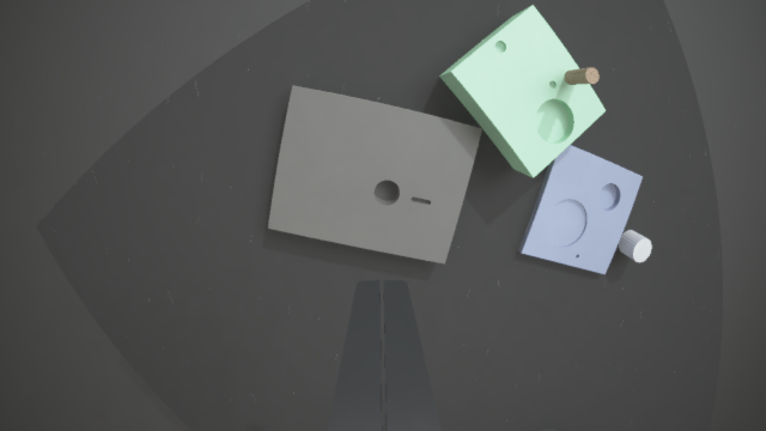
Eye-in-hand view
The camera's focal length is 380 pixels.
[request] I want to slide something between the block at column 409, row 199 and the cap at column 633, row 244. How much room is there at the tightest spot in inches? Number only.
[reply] 7.8
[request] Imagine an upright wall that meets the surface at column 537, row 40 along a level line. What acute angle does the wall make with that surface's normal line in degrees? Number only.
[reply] 0
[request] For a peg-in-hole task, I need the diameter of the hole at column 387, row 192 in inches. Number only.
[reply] 0.8
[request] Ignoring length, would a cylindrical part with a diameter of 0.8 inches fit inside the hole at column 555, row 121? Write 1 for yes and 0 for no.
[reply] 1
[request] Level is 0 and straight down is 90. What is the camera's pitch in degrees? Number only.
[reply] 74
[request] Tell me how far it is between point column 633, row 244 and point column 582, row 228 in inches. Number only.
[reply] 2.5
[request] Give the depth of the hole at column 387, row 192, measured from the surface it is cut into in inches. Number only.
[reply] 0.7
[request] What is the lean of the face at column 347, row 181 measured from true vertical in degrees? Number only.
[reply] 90
